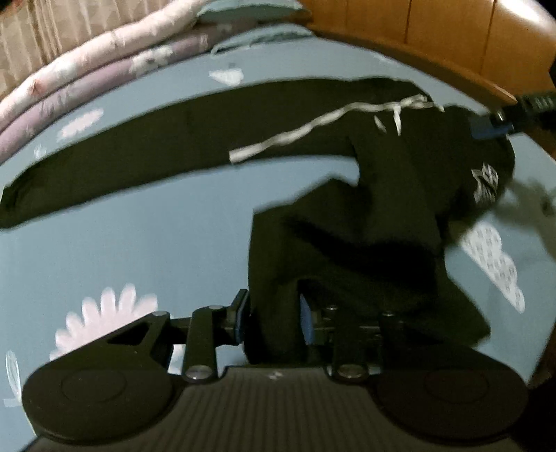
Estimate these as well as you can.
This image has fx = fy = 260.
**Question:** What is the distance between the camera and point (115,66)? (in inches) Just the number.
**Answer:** 23.7

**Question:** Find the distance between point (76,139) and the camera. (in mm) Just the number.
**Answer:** 422

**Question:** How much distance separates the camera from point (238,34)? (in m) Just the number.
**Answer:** 0.747

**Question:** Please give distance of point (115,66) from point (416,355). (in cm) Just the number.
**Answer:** 97.9

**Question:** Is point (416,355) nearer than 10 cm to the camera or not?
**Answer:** Yep.

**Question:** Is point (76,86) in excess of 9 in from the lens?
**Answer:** Yep.

